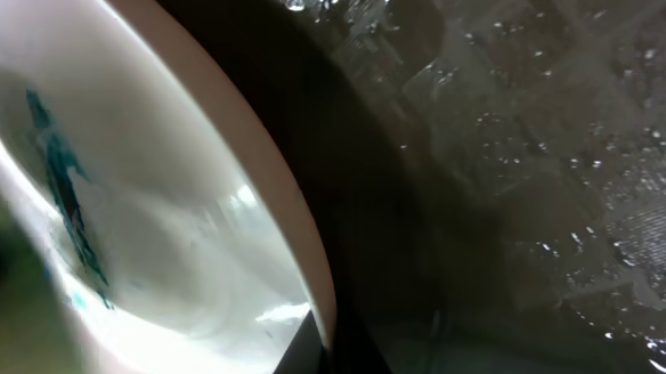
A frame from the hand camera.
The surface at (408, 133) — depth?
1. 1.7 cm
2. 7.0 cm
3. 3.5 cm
2
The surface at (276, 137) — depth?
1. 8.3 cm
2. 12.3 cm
1
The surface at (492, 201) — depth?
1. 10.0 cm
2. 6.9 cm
2
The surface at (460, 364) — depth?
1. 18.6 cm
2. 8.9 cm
2
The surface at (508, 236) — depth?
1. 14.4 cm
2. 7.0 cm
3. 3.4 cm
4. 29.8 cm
2
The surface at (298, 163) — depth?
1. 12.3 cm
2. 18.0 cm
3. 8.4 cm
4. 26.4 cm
3
